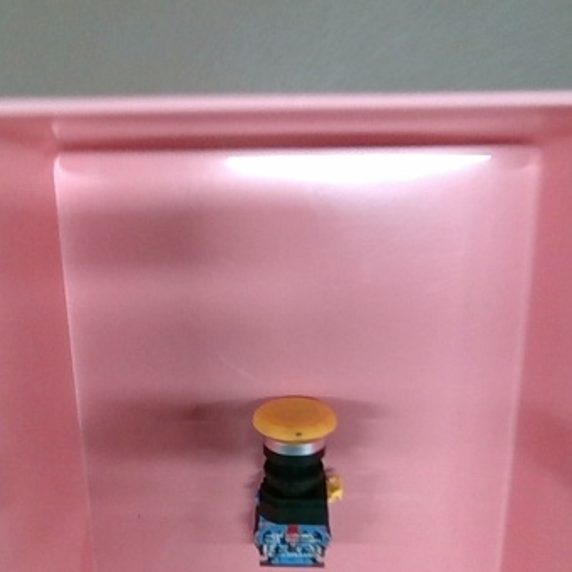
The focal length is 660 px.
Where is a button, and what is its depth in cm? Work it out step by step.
Location: (294, 480)
Edge pixels: (296, 397), (296, 566)
Size in pixels = 566 - 397 = 169 px
Actual size ≈ 8.3 cm
Distance from the camera = focal length × actual size / size in pixels = 660 × 8.3 / 169 = 32.4 cm
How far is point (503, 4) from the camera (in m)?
0.273
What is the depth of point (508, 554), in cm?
33.9
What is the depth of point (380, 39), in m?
0.278
